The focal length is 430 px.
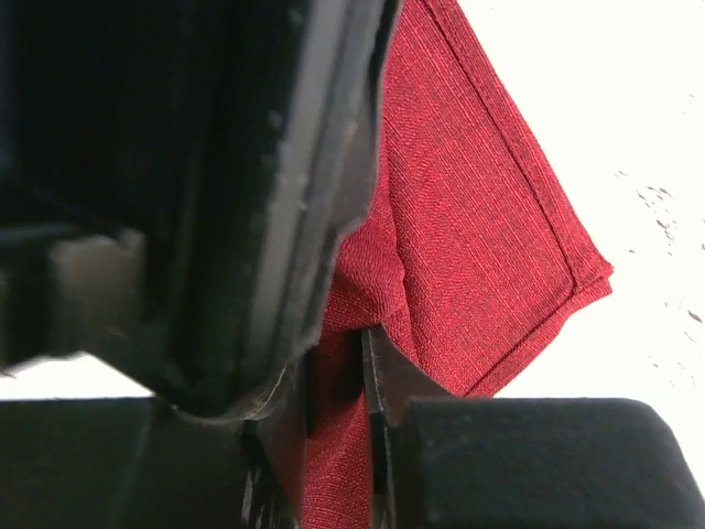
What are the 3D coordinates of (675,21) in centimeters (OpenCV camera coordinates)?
(11.4, -8.7, 15.2)

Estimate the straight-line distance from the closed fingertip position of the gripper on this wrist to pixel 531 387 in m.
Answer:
0.09

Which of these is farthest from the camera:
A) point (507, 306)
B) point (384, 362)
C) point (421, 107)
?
point (507, 306)

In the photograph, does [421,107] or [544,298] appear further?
[544,298]

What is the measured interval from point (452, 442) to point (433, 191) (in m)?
0.12

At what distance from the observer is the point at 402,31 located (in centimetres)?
13.4

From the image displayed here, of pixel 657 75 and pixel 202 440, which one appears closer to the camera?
pixel 202 440

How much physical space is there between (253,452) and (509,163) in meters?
0.13

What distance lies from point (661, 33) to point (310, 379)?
6.71 inches

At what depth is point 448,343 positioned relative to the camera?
0.17m

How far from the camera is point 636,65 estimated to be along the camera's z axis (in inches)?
6.06

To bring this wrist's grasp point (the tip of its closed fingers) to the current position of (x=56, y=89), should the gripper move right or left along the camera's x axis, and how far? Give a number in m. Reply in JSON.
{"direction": "left", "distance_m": 0.019}

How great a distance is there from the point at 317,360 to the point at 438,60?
102 mm

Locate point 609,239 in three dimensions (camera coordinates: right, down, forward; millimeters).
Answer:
(102, -11, 172)

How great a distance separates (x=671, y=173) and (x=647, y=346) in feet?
0.25

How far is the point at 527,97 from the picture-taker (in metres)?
0.15

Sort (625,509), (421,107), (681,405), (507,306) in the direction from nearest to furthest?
1. (625,509)
2. (421,107)
3. (507,306)
4. (681,405)

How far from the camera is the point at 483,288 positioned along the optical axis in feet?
0.54

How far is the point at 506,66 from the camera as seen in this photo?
0.476 ft

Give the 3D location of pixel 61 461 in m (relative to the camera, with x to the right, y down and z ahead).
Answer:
(-0.021, 0.014, 0.031)

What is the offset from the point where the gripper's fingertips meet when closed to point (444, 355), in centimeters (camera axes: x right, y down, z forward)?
(4.0, 1.4, 1.6)

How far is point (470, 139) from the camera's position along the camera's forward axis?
0.489ft

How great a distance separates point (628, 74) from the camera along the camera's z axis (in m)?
0.15

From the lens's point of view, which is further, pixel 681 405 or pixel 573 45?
pixel 681 405

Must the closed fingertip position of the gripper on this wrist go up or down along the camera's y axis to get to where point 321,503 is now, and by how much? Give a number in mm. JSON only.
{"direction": "down", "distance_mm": 59}

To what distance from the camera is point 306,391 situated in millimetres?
125
